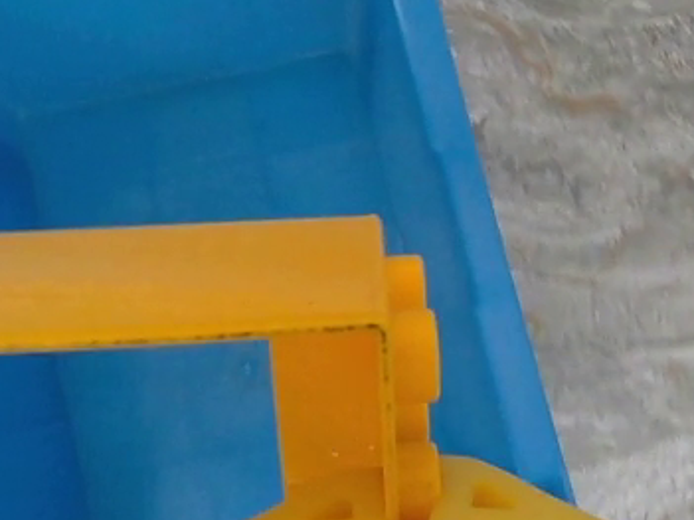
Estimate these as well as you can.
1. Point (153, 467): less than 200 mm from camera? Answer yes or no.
No.
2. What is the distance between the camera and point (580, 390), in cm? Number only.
28.0
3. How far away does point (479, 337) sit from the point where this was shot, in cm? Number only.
17.6
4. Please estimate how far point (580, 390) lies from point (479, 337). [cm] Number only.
12.2
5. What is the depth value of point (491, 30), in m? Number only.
0.298
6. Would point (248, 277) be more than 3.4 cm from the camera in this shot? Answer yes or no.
Yes.
